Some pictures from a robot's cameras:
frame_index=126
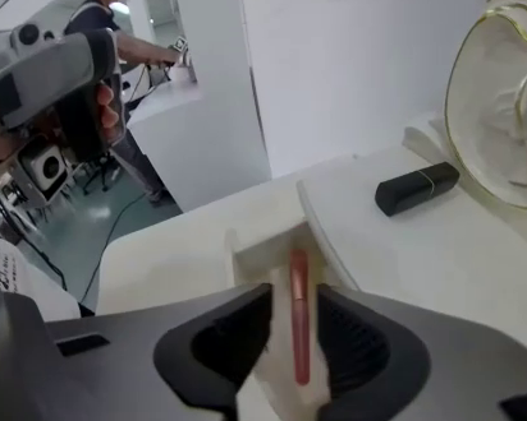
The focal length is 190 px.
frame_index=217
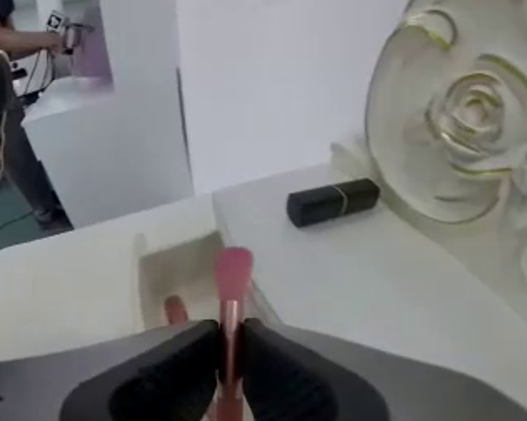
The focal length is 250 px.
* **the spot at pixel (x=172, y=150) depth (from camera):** 103.2 cm
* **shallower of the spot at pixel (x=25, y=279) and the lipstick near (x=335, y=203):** The lipstick near (x=335, y=203)
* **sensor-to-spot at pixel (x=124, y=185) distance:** 100.8 cm
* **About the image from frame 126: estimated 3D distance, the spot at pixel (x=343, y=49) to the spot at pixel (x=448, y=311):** 36.8 cm
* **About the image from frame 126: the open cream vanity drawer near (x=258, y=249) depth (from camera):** 16.4 cm
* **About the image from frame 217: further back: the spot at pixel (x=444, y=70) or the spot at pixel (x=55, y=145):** The spot at pixel (x=55, y=145)
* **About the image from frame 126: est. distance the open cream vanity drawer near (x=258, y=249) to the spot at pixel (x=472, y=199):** 19.3 cm
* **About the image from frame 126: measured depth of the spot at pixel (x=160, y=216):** 154.4 cm
